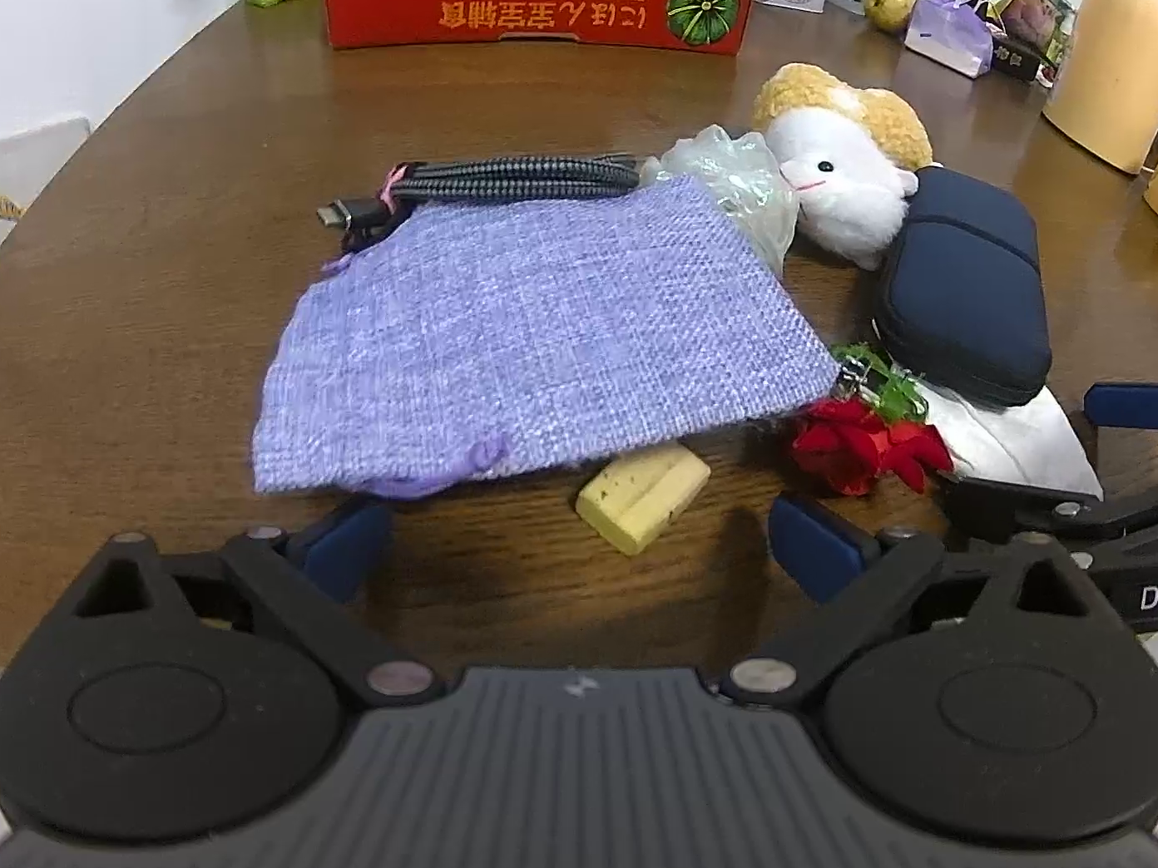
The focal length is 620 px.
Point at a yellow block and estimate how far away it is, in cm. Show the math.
Pixel: (639, 493)
Edges: (600, 532), (684, 448)
Size in the image = sqrt((684 - 600)^2 + (532 - 448)^2) = 119 px
Physical size: about 3.2 cm
Depth = focal length * physical size / size in the image = 620 * 3.2 / 119 = 16.7 cm
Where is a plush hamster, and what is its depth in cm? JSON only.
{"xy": [852, 193], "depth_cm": 23.1}
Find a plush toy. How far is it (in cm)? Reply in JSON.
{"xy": [847, 148], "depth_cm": 24.2}
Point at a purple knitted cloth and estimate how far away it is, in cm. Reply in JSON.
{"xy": [524, 335], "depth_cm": 15.3}
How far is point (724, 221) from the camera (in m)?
0.182
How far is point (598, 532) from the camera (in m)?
0.160
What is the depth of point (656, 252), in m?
0.168
